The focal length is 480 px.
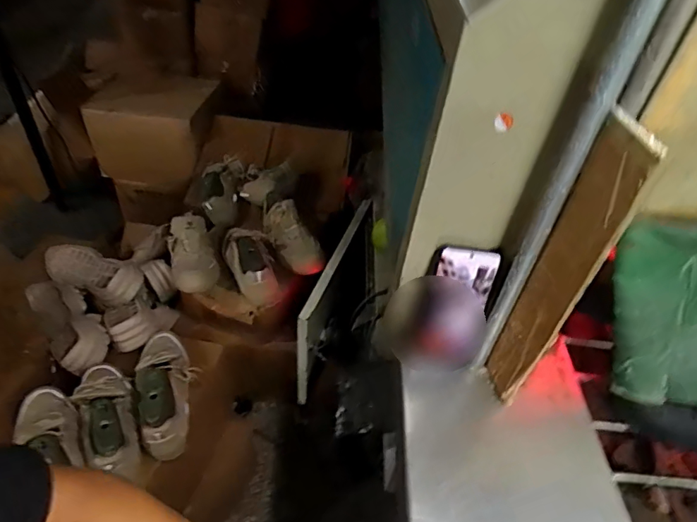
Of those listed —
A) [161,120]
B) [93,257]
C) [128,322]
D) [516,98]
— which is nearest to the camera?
[516,98]

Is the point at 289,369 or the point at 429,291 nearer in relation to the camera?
the point at 429,291

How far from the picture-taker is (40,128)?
1.495 metres

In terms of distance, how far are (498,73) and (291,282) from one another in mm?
790

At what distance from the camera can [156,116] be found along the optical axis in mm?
1379

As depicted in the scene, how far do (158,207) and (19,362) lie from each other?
781 millimetres

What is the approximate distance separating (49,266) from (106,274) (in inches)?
5.81

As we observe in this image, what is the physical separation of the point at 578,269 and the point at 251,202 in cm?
94.1

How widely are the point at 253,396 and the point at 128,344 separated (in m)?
0.383

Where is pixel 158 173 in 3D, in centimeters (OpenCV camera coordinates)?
(-59.4, -27.2, 149.6)

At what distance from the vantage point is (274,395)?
127.7 cm

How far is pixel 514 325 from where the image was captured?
0.565 metres

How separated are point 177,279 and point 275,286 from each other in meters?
0.204

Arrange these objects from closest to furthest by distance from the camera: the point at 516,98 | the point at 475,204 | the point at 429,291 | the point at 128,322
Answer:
the point at 516,98 < the point at 475,204 < the point at 429,291 < the point at 128,322

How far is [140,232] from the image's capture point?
135.5 centimetres

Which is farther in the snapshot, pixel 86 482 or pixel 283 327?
pixel 283 327

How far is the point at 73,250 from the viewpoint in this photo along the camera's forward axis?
117.3 centimetres

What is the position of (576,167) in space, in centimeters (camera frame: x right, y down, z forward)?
(20.9, -8.6, 43.9)

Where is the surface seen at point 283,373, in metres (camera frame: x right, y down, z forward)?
(-0.169, 0.291, 1.239)

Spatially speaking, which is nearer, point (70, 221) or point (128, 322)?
point (128, 322)

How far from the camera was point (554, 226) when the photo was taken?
480 mm

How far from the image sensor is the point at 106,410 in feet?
2.626

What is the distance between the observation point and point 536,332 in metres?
0.527
